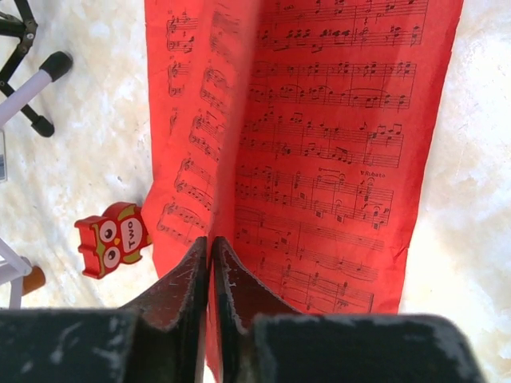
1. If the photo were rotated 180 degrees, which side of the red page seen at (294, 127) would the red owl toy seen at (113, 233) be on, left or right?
right
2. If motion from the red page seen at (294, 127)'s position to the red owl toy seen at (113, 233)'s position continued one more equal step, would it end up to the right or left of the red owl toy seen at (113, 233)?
left
